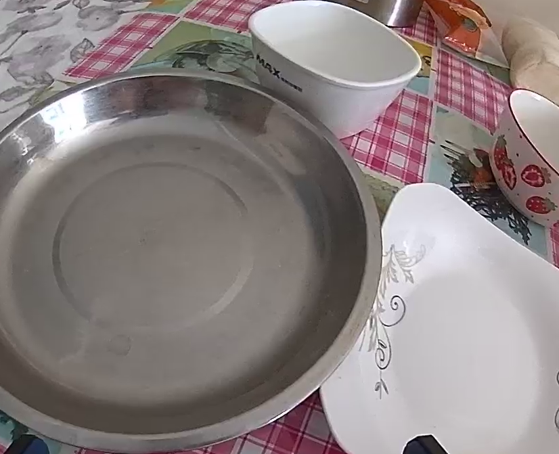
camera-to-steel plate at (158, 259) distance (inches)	9
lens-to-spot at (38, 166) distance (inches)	9
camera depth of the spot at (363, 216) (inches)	8
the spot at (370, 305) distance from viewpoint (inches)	7
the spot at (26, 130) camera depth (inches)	9
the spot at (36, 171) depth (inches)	9
